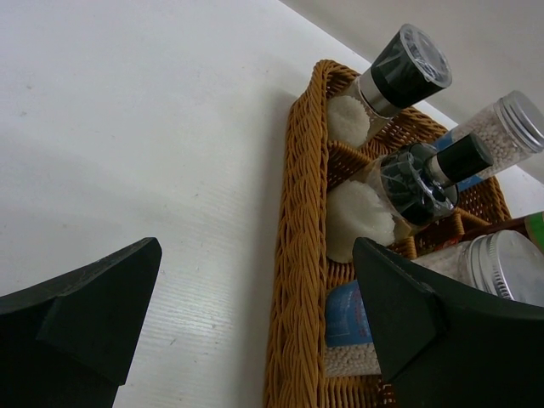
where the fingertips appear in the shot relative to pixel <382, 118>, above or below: below
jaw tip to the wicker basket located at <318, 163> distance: 127 mm
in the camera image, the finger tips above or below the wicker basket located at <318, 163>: below
